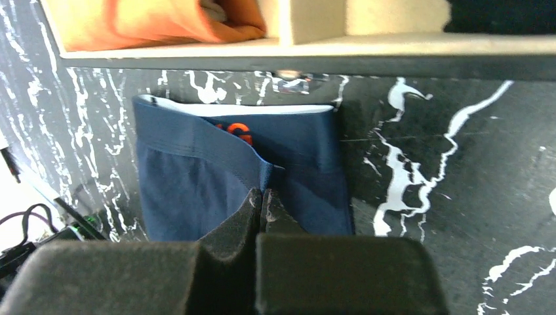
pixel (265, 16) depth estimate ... 0.135 m
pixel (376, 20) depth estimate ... 0.110 m
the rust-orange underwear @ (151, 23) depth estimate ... 0.109 m
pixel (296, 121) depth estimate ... 0.147 m
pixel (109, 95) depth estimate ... 0.258 m
